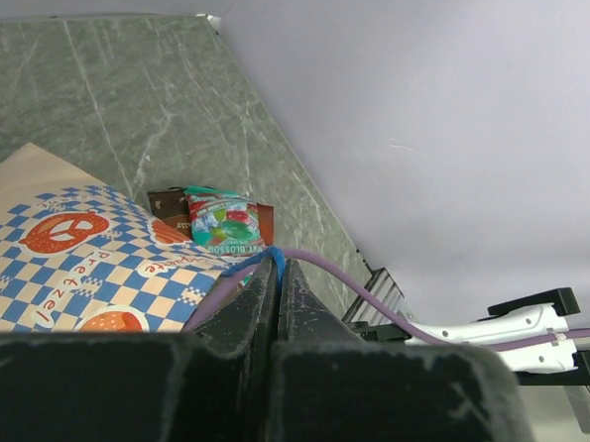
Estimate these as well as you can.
Estimate the camera's range to pixel x=313, y=198.
Answer:
Roughly 0.879 m from the viewpoint.
Estimate the camera's range to pixel x=566, y=337.
Answer:
Roughly 0.358 m from the viewpoint.
Estimate the camera's range to pixel x=354, y=262.
Answer:
Roughly 0.895 m from the viewpoint.
Estimate the camera's range to pixel x=330, y=123.
Answer:
Roughly 0.862 m from the viewpoint.
Estimate the camera's range to pixel x=368, y=28.
Answer:
Roughly 0.734 m from the viewpoint.
Estimate the camera's range to pixel x=19, y=72.
Answer:
Roughly 0.535 m from the viewpoint.
Pixel x=19, y=72 to pixel x=566, y=337, how far?
Answer:
They're about 0.732 m apart.
depth from camera for pixel x=499, y=35
Answer:
About 0.633 m from the camera.
